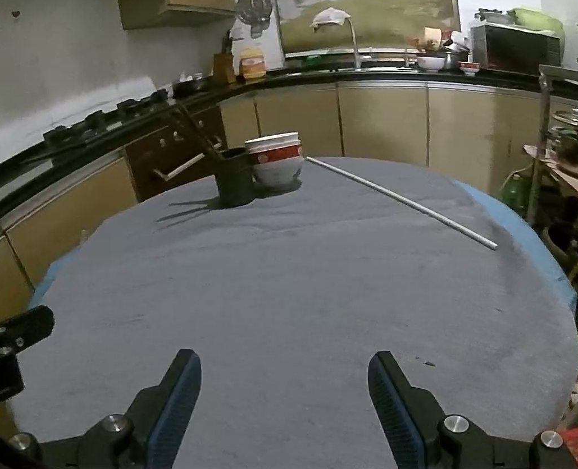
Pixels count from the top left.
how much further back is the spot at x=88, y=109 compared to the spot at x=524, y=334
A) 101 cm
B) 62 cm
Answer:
A) 101 cm
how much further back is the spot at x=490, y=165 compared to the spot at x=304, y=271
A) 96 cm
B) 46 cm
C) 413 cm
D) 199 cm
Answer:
A) 96 cm
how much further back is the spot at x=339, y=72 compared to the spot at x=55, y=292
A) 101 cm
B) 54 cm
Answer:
A) 101 cm
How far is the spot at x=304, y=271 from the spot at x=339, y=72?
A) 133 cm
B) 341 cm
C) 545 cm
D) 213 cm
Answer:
A) 133 cm
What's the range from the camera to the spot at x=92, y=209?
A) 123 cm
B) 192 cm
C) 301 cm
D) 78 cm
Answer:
D) 78 cm
